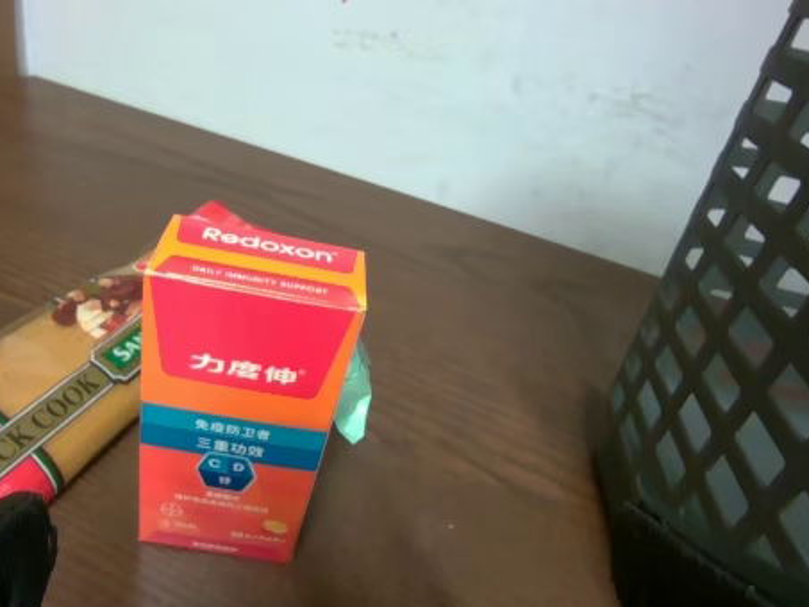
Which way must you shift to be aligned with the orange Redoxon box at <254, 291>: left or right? left
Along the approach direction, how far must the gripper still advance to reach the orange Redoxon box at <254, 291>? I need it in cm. 9.0
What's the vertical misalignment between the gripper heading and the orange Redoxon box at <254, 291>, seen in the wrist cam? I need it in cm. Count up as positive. +0.3
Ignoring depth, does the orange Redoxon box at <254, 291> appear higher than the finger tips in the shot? yes
